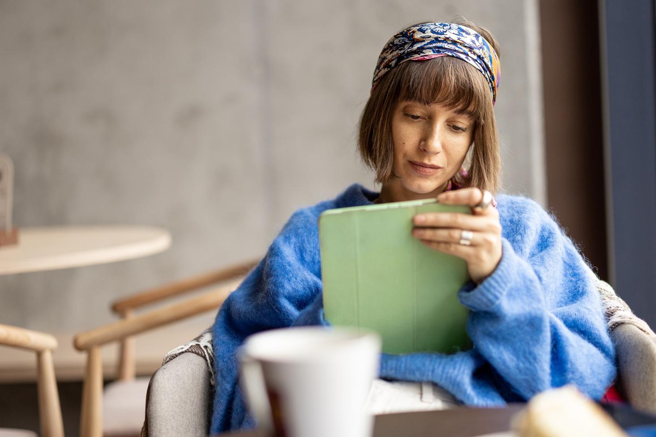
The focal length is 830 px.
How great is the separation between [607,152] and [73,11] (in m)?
2.26

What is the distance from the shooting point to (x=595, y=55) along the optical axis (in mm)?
3037

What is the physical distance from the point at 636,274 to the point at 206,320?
1753 millimetres

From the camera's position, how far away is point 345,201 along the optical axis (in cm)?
175

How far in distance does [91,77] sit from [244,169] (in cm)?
78

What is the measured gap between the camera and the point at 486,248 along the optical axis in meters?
1.12

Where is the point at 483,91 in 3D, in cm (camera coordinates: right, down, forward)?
(29, -24, 158)

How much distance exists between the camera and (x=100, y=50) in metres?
3.58

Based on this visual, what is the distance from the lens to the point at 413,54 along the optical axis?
158 cm

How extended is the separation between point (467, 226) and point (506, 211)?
51 centimetres

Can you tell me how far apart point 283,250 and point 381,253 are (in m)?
0.45

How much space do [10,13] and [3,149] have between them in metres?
0.58

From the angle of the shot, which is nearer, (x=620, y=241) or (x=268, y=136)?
(x=620, y=241)

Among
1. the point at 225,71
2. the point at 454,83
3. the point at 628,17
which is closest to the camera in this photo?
the point at 454,83

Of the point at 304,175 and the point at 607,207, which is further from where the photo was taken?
the point at 304,175

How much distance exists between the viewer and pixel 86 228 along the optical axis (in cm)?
308

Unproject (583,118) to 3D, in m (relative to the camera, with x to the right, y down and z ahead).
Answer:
(0.94, -0.37, 3.07)

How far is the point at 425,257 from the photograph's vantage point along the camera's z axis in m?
1.15

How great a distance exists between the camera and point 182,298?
3.76 m

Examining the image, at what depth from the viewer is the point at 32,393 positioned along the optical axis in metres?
3.40

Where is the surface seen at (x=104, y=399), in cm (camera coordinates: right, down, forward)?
(-61, 50, 226)

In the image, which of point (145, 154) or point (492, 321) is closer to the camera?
point (492, 321)

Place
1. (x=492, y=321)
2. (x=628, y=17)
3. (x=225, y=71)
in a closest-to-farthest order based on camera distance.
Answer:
1. (x=492, y=321)
2. (x=628, y=17)
3. (x=225, y=71)
